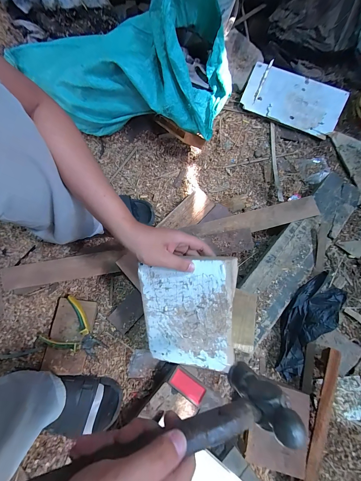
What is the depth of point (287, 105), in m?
0.76
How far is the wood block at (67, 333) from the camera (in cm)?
53.9
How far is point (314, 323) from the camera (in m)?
0.51
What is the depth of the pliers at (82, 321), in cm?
53.6
